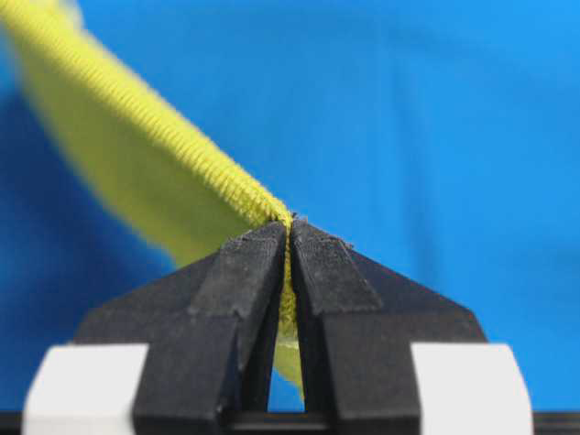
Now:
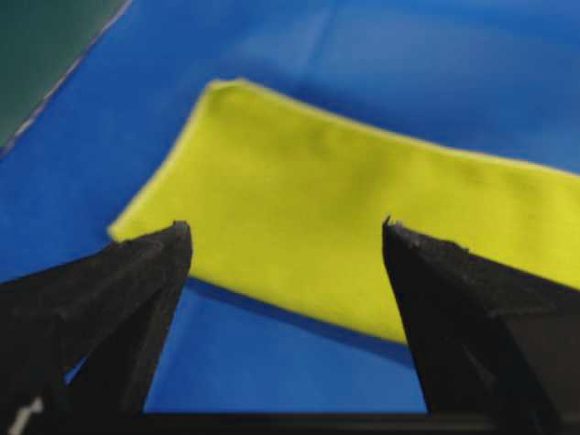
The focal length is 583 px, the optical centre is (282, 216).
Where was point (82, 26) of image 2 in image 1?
out of view
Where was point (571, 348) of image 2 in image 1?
on the gripper
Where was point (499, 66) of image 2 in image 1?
[169, 42]
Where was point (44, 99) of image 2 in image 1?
out of view
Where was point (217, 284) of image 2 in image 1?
out of view
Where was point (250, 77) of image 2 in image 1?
out of view
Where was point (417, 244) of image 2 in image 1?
on the gripper
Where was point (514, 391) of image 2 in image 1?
on the gripper
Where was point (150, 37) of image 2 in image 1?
out of view
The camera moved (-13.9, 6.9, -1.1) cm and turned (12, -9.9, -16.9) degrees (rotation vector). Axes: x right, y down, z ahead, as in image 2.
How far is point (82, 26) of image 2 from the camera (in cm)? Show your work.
Same point in image 1: out of view, so can't triangulate
Depth by eye ≈ 42.4 cm
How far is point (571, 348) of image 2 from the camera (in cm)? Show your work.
Same point in image 1: it moves with the camera, so can't triangulate
Depth by eye ≈ 8.8 cm
